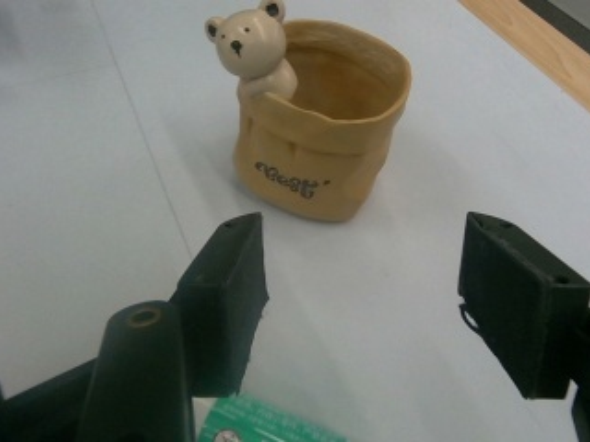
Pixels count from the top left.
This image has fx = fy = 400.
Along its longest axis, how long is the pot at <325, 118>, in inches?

approx. 3.8 inches

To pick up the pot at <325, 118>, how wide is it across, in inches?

approx. 2.5 inches

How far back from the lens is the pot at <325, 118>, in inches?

approx. 6.4 inches

